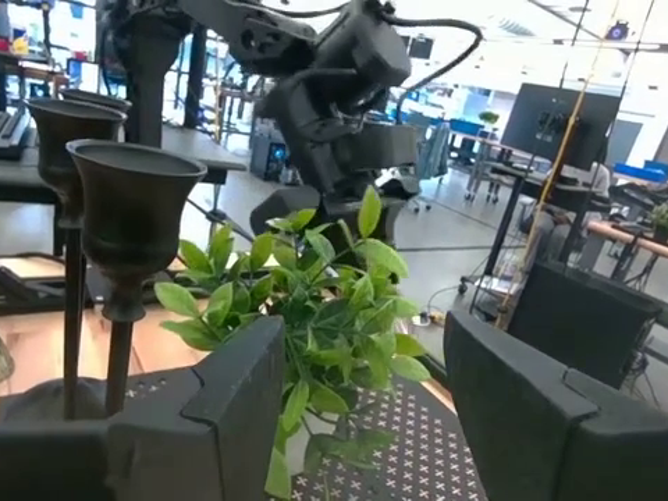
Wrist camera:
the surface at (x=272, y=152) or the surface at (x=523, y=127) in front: surface at (x=523, y=127)
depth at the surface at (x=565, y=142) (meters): 2.45
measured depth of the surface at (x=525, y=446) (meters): 0.07
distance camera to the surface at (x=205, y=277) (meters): 0.26
